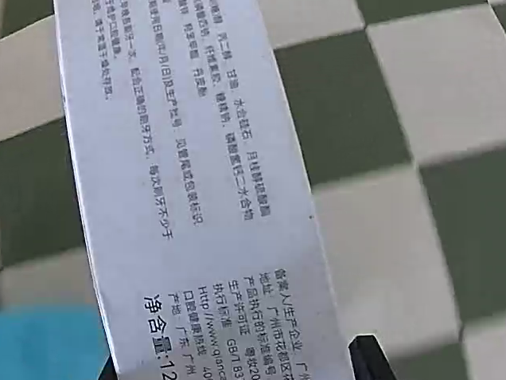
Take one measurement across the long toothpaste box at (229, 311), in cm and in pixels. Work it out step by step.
Real size ≈ 4.8 cm
Edges: (108, 340), (333, 287)
Apparent size = √((333 − 108)² + (340 − 287)²) = 231 px
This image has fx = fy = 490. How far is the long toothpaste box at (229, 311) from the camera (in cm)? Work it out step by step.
Distance = focal length × real size / apparent size = 490 × 4.8 / 231 = 10.2 cm
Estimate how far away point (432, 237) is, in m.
0.215
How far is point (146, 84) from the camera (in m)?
0.102
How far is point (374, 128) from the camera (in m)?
0.231
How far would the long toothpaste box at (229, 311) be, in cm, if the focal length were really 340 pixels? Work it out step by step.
Distance = focal length × real size / apparent size = 340 × 4.8 / 231 = 7.1 cm
